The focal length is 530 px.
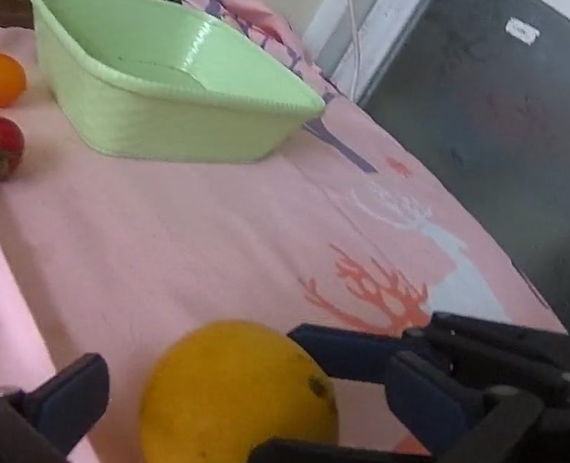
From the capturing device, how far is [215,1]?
1.795 ft

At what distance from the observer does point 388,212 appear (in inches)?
15.65

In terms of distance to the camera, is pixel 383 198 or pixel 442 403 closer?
pixel 442 403

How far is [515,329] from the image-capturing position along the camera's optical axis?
207mm

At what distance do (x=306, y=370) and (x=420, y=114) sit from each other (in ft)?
1.829

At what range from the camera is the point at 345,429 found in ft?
0.704

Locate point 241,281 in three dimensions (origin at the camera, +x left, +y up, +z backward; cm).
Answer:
(2.1, -2.4, -24.9)

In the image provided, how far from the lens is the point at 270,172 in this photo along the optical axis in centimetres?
35.0

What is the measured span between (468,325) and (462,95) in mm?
475

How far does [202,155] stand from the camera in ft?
1.011

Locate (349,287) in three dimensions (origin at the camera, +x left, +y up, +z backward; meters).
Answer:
(-0.036, -0.031, -0.292)

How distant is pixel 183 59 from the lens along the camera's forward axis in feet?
1.352

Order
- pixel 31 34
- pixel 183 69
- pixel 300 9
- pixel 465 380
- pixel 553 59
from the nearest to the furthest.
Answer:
pixel 465 380 < pixel 31 34 < pixel 183 69 < pixel 553 59 < pixel 300 9

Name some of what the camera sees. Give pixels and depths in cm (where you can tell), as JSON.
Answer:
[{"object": "light green basket", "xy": [171, 85]}, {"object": "large yellow citrus fruit", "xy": [235, 411], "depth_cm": 13.5}]

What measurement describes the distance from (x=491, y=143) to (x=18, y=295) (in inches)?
21.80

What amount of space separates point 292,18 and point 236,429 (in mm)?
661

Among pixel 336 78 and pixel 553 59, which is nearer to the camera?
pixel 553 59

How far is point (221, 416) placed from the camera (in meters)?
0.134
